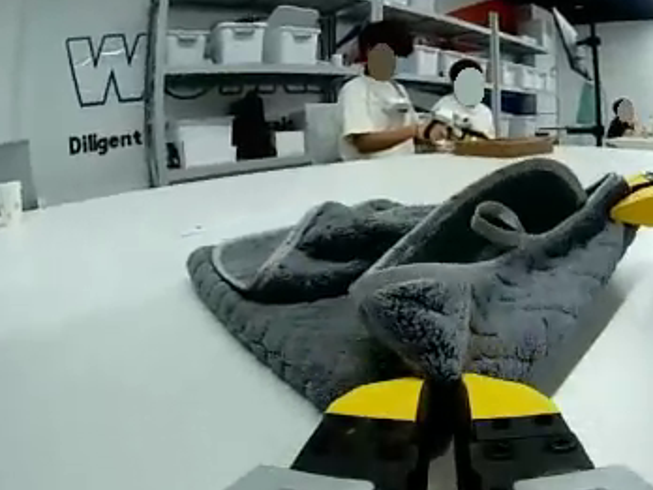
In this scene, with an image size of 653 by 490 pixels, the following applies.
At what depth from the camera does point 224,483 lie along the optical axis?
0.13 metres

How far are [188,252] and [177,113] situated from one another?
2.46 meters

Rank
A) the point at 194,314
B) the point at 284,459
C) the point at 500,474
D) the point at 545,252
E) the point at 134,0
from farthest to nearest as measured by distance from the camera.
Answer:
the point at 134,0, the point at 194,314, the point at 545,252, the point at 284,459, the point at 500,474

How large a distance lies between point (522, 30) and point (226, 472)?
530.3cm

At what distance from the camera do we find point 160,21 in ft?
5.76

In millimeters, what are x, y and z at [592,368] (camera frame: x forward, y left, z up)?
(158, -126, -66)

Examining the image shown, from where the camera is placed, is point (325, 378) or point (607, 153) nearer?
point (325, 378)

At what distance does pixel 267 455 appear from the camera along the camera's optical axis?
0.471 ft

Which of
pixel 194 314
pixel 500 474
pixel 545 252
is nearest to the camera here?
pixel 500 474

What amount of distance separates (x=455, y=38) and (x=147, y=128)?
2.98 metres

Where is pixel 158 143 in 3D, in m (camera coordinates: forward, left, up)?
(1.967, 0.932, 0.500)

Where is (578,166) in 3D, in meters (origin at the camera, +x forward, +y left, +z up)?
(0.910, -0.681, 0.209)

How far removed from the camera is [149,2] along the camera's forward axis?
7.173 ft

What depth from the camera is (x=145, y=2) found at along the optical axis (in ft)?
7.12

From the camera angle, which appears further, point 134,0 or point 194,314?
point 134,0

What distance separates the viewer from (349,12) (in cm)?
276.1

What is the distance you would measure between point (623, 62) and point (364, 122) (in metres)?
5.00

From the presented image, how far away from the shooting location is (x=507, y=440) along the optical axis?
72 mm

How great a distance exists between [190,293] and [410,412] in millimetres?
256

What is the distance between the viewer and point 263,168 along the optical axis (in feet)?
8.38

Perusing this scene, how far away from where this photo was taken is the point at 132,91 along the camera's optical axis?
91.18 inches

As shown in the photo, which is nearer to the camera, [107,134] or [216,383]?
[216,383]

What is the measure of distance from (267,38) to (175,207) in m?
1.96
